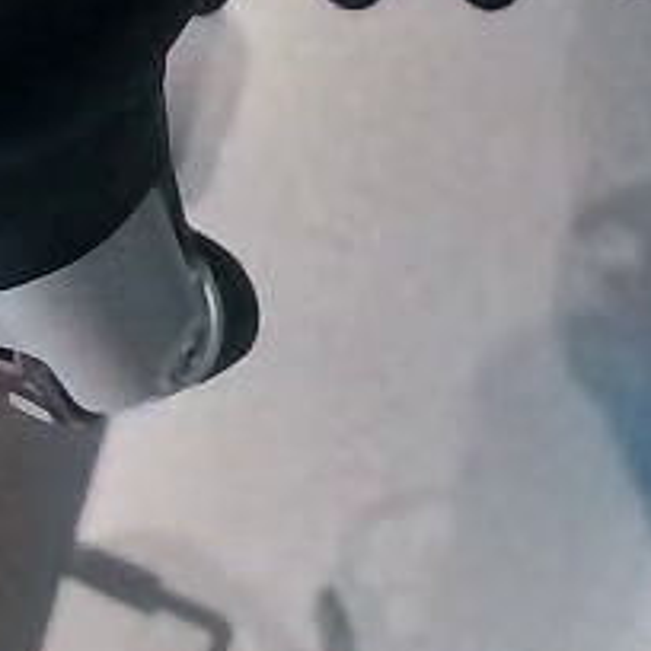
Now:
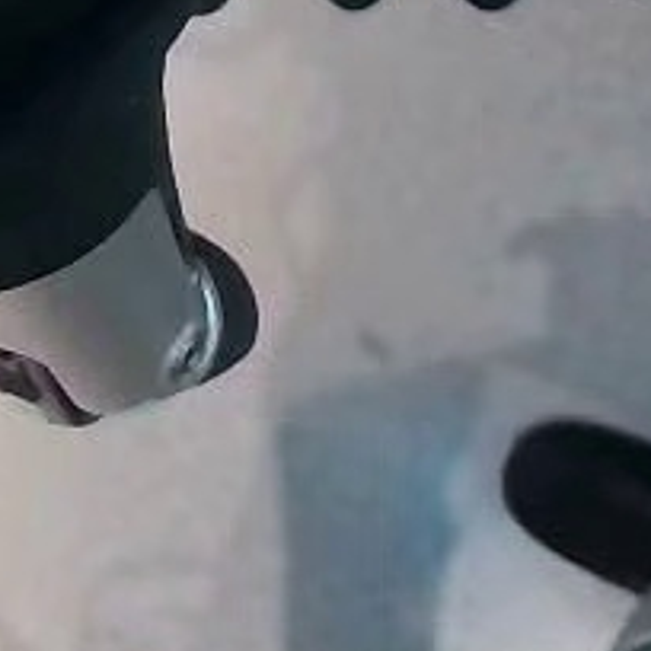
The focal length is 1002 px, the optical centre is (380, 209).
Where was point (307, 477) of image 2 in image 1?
[533, 408]
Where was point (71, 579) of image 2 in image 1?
[306, 514]
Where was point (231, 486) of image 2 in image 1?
[455, 420]
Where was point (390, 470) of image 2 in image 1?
[620, 399]
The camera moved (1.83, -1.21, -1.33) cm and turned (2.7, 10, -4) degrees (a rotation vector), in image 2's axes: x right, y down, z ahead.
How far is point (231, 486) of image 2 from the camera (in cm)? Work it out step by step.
Match in image 1: (455, 420)
Lens distortion: small
Corrected for the turn = (455, 420) rotated by (-2.7, -10, 4) degrees = (263, 469)
Parallax in x = 263 − 231 = 32 px
Pixels from centre = 263 − 380 = -117 px
Depth = (focal length × move right − pixels from centre × move ahead) ÷ parallax = (1002 × 1.83 − (-117) × (-1.33)) ÷ 32 = (1833.66 − 155.61) ÷ 32 = 1678.05 ÷ 32 = 52.4 cm
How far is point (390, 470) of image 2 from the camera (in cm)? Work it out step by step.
Match in image 1: (620, 399)
Lens distortion: small
Corrected for the turn = (620, 399) rotated by (-2.7, -10, 4) degrees = (427, 453)
Parallax in x = 427 − 390 = 37 px
Pixels from centre = 427 − 380 = 47 px
Depth = (focal length × move right − pixels from centre × move ahead) ÷ parallax = (1002 × 1.83 − 47 × (-1.33)) ÷ 37 = (1833.66 − (-62.51)) ÷ 37 = 1896.17 ÷ 37 = 51.2 cm
